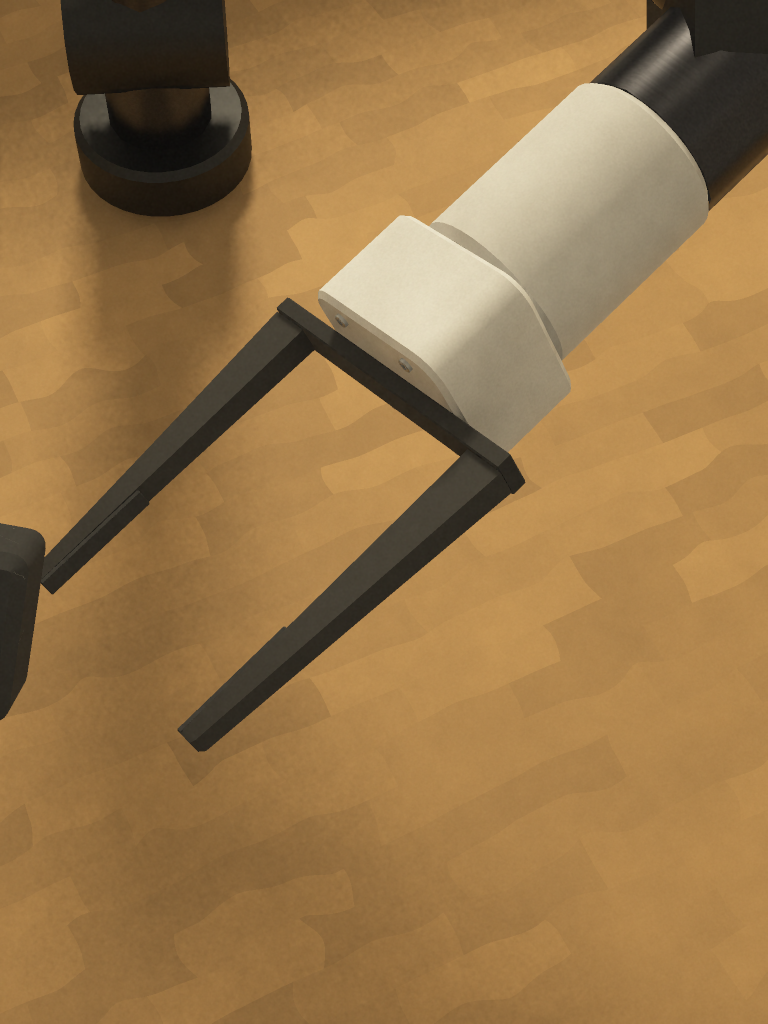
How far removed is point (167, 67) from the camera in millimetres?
914

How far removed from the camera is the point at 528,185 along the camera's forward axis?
55.2 cm

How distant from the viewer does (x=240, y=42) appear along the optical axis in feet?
3.519

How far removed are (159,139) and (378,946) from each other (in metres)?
0.458

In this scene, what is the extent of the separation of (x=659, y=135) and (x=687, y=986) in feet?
1.253

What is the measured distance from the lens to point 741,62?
56.2cm

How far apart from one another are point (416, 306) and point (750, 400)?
0.425 m

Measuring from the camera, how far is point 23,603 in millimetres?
494

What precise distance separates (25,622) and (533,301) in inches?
7.19

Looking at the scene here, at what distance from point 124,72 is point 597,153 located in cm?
43.1

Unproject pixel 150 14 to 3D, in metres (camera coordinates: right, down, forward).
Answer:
(-0.119, -0.253, 0.898)

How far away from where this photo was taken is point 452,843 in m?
0.791

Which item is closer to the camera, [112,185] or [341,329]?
[341,329]

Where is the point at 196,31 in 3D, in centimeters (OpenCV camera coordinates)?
(-9.6, -24.6, 90.2)

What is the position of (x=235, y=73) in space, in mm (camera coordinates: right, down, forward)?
(-89, -263, 1058)

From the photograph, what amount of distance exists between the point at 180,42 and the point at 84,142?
0.104 metres

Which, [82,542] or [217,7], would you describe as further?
[217,7]

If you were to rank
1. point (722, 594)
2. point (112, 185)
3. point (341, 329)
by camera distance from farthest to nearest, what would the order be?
point (112, 185)
point (722, 594)
point (341, 329)

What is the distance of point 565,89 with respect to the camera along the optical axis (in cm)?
105.2

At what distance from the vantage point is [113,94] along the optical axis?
3.122ft

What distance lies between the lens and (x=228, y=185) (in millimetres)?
994

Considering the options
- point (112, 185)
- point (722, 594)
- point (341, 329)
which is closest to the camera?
point (341, 329)

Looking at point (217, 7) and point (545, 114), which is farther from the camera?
point (545, 114)
